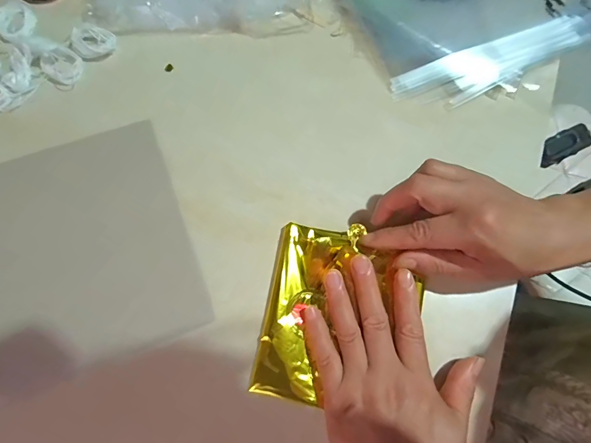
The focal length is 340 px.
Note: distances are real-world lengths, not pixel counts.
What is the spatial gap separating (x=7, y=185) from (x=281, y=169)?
0.233 metres

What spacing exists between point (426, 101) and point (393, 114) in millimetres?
38

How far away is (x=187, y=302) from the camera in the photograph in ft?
0.900

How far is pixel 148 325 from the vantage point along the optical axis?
0.260m

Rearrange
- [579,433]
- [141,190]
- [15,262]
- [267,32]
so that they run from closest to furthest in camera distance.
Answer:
[579,433], [15,262], [141,190], [267,32]

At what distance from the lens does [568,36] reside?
34.4 centimetres

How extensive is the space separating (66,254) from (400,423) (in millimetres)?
279

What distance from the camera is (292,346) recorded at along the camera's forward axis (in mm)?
256

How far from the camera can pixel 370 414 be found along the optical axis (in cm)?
22.1

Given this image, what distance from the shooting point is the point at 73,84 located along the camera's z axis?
0.319 metres

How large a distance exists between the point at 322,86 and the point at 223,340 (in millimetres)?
246

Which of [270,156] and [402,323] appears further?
[270,156]

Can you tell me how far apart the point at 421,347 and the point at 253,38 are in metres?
0.325

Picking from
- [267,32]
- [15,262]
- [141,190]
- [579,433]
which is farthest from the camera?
[267,32]

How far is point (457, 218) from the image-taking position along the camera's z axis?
0.775 feet

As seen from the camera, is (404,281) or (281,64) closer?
(404,281)

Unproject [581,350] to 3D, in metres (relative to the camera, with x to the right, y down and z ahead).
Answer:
(0.207, 0.094, 0.246)

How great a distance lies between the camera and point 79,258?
0.278 meters

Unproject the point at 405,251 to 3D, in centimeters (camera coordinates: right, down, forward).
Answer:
(8.3, 2.3, 25.8)

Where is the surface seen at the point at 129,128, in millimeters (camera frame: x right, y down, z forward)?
(-154, -87, 317)

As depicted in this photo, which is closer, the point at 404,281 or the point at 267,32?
the point at 404,281

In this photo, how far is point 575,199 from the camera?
0.263 m

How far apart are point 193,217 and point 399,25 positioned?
0.287 metres
